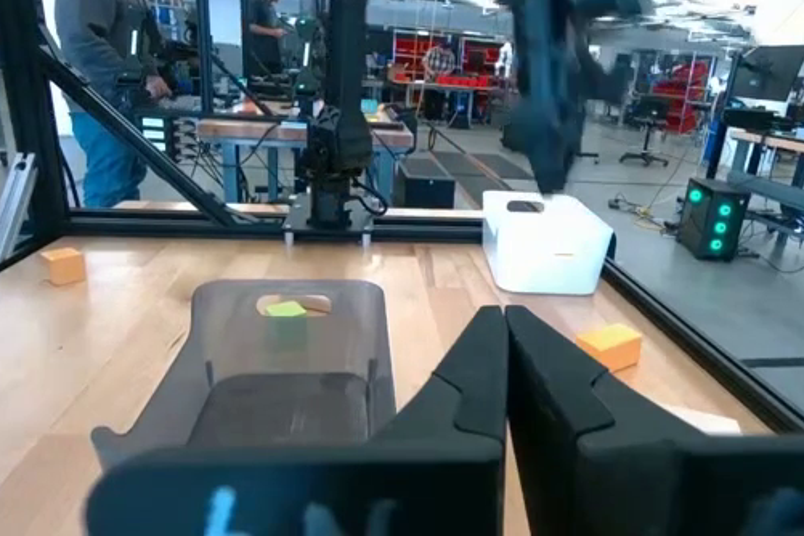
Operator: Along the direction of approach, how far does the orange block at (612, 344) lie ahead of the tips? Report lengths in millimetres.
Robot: Looks like 318 millimetres.
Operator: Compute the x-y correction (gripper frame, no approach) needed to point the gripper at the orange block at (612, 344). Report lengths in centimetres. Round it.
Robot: Shift 13 centimetres to the right and 19 centimetres down.
